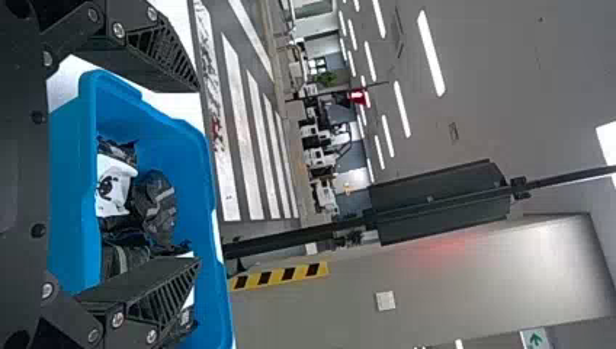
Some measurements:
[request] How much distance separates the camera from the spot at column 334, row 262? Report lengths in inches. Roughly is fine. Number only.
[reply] 94
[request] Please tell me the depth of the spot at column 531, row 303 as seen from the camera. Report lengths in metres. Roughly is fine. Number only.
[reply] 2.18
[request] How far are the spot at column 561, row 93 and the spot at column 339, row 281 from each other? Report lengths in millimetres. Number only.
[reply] 2167
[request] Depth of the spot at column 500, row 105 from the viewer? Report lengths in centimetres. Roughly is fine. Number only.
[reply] 315
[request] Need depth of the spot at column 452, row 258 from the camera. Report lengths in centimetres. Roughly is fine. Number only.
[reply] 228
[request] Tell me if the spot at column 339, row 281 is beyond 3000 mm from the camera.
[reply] No
